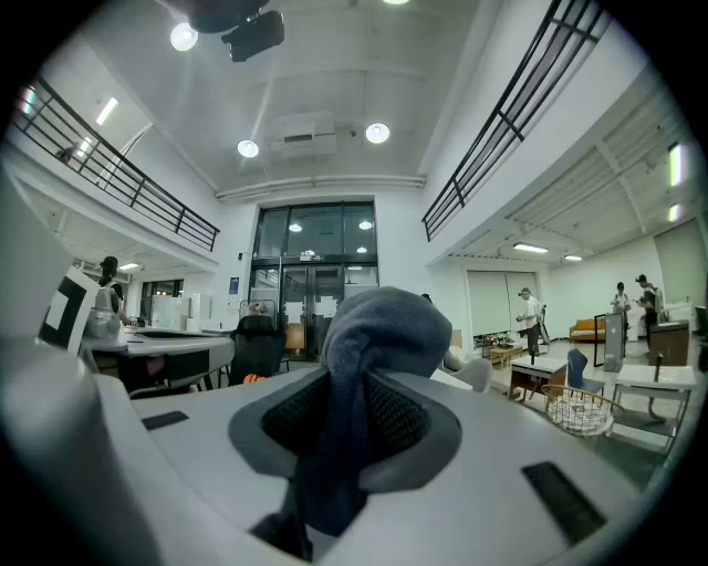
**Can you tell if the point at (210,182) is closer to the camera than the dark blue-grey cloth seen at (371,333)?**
no

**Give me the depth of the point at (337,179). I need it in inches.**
about 160.9 inches

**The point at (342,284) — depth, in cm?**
about 424.9 centimetres

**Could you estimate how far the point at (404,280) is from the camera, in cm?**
about 397.8 centimetres

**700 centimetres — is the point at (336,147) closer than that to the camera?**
yes

